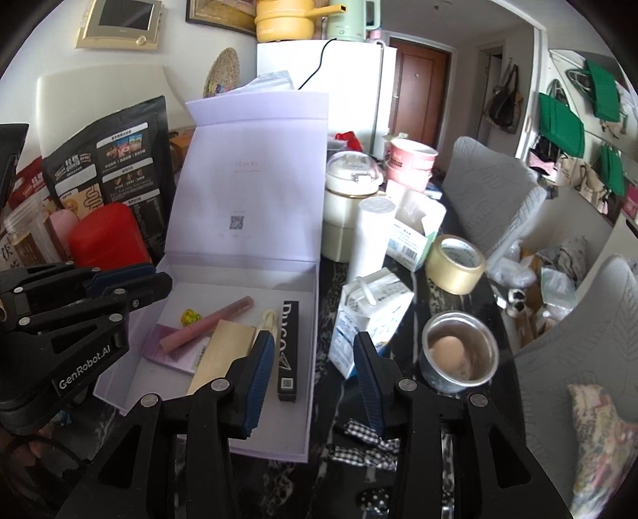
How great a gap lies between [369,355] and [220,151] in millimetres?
354

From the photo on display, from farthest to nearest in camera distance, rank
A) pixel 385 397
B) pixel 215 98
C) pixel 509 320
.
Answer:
pixel 509 320 > pixel 215 98 > pixel 385 397

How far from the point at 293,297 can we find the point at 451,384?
8.95 inches

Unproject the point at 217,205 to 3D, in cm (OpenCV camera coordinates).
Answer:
(-13.2, -9.2, 31.2)

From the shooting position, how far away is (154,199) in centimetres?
29.4

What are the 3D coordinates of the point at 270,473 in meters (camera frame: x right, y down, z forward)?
(-0.041, 0.191, 0.174)

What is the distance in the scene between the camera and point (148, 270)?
14.7 cm

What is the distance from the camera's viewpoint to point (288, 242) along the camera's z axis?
306mm

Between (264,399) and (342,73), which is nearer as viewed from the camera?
(264,399)

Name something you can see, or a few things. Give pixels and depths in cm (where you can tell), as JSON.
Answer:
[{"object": "egg", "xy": [458, 355], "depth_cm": 23.8}, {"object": "cream hair clip", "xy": [268, 319], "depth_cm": 29.4}, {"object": "tan card", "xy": [223, 351], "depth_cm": 22.7}, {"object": "pink tube", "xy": [207, 322], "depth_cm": 26.6}, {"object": "lilac packet", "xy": [167, 351], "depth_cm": 23.4}, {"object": "open lilac box", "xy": [307, 383]}]

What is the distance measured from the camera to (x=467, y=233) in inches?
21.12

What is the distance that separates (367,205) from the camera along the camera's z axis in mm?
278

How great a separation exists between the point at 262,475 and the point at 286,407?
3.10 inches

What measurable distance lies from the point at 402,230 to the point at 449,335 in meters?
0.182

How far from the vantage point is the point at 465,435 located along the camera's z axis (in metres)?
0.055

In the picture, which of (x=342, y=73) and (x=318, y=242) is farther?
(x=342, y=73)

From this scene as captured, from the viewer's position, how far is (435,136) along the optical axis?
2.925m

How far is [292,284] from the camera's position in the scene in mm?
332
